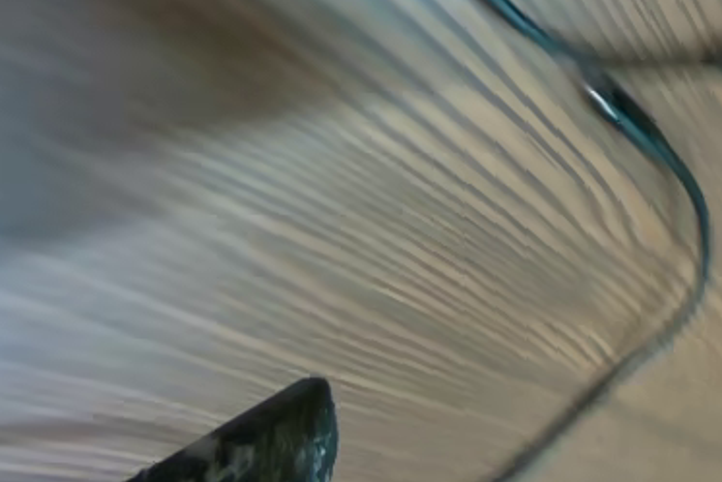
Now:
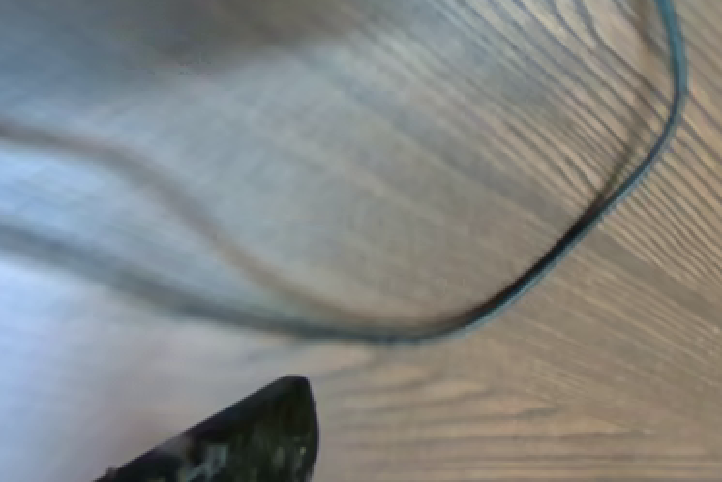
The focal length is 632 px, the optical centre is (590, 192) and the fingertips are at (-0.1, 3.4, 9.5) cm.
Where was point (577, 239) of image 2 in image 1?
[590, 405]
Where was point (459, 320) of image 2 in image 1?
out of view
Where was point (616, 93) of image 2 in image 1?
[642, 281]
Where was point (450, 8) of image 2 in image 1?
[513, 237]
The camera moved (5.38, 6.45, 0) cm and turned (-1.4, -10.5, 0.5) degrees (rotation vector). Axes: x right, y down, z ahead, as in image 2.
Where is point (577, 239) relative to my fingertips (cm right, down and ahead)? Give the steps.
Match in image 1: (590, 405)
Lens distortion: small
Corrected for the turn = (590, 405) rotated by (1.4, 10.5, -0.5) degrees = (708, 391)
Disparity in y = 391 - 239 = 152 px
Pixels from centre = 391 - 192 = 199 px
Depth = (focal length * move down - pixels from centre * move ahead) / disparity = (632 * 6.45 - 199 * 0) / 152 = (4076.4 - 0) / 152 = 4076.4 / 152 = 26.8 cm
Right of the camera = (x - centre x) * depth / focal length = (577 - 590) * 26.8 / 632 = -0.6 cm
Down from the camera = (y - centre y) * depth / focal length = (239 - 192) * 26.8 / 632 = 2.0 cm
Offset = (right, down, depth) - fingertips = (-0.6, 2.0, 26.8) - (-0.1, 3.4, 9.5) = (-0.5, -1.4, 17.3) cm
If I closed now, would that point be between the fingertips? no
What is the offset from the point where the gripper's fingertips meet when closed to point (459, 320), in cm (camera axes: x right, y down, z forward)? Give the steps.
Match in image 1: out of view, so can't triangulate
Depth ~ 26.1 cm
Right of the camera = (x - centre x) * depth / focal length = (459 - 590) * 26.1 / 632 = -5.4 cm
Down from the camera = (y - centre y) * depth / focal length = (320 - 192) * 26.1 / 632 = 5.3 cm
Offset = (right, down, depth) - fingertips = (-5.4, 5.3, 26.1) - (-0.1, 3.4, 9.5) = (-5.3, 1.9, 16.6) cm
If I closed now, would that point be between the fingertips? no
